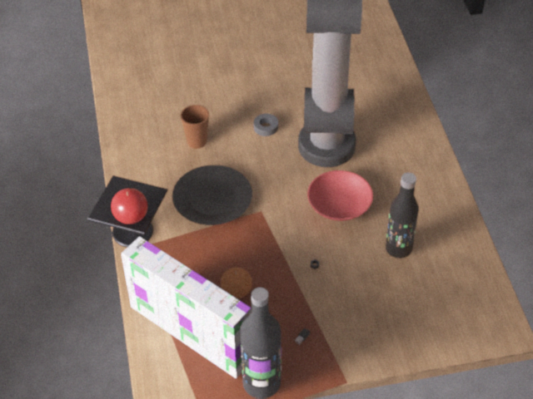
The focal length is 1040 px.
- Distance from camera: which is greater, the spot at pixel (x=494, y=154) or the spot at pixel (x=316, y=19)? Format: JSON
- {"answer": "spot at pixel (x=494, y=154)"}
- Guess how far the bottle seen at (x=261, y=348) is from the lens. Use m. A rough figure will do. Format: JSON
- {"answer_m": 1.9}
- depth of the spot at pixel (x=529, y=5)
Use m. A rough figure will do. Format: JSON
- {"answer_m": 4.3}
